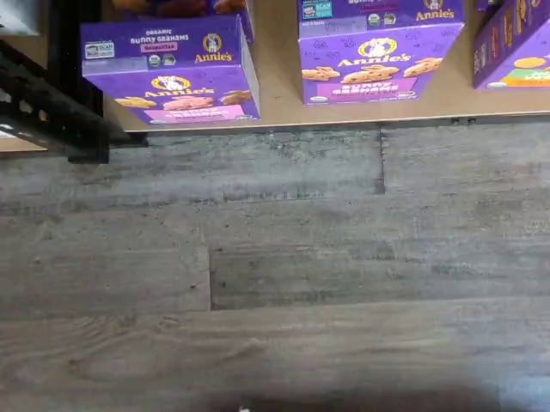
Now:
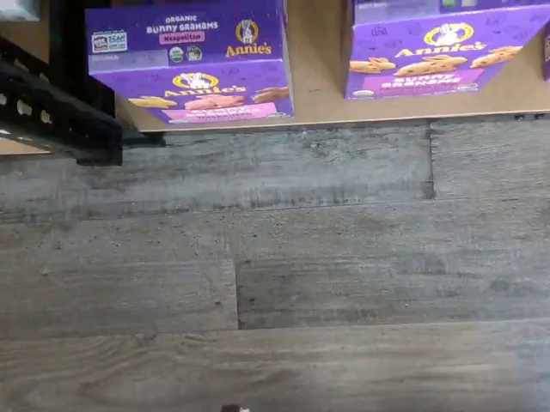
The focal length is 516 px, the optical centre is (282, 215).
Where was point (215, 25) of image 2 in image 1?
[186, 37]
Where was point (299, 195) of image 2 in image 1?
[266, 190]
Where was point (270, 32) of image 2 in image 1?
[231, 43]
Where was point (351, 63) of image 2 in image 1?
[303, 71]
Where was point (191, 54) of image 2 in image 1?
[166, 60]
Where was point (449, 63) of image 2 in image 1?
[385, 73]
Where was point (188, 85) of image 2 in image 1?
[165, 87]
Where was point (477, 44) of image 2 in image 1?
[403, 55]
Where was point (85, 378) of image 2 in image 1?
[71, 356]
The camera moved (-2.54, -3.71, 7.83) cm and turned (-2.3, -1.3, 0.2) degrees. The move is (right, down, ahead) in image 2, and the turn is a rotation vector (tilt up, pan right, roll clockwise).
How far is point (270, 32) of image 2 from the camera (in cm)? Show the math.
Same point in image 1: (231, 43)
Lens distortion: small
Without the rotation = (231, 43) rotated by (2.3, 1.3, -0.2) degrees = (242, 20)
Parallax in x = 242 - 270 = -28 px
Pixels from centre = 242 - 282 = -40 px
Depth = (focal length * move right - pixels from centre * move ahead) / parallax = (516 * (-2.54) - (-40) * 7.83) / (-28) = (-1310.64 - (-313.2)) / (-28) = -997.44 / (-28) = 35.6 cm
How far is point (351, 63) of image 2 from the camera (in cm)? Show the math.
Same point in image 1: (303, 71)
Lens distortion: small
Without the rotation = (303, 71) rotated by (2.3, 1.3, -0.2) degrees = (315, 48)
Parallax in x = 315 - 351 = -36 px
Pixels from centre = 315 - 282 = 33 px
Depth = (focal length * move right - pixels from centre * move ahead) / parallax = (516 * (-2.54) - 33 * 7.83) / (-36) = (-1310.64 - 258.39) / (-36) = -1569.03 / (-36) = 43.6 cm
